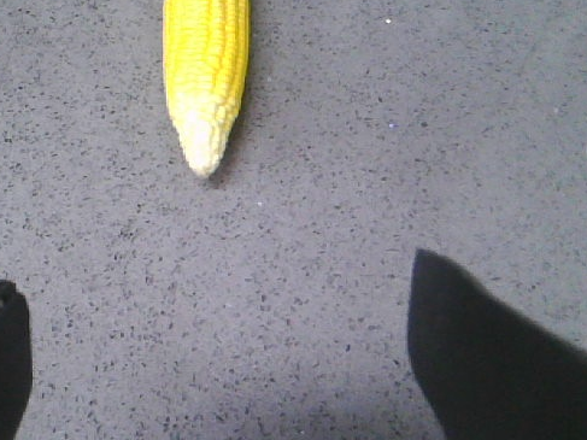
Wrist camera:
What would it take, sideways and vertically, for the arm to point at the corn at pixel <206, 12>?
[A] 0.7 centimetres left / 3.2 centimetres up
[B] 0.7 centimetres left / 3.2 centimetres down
[A]
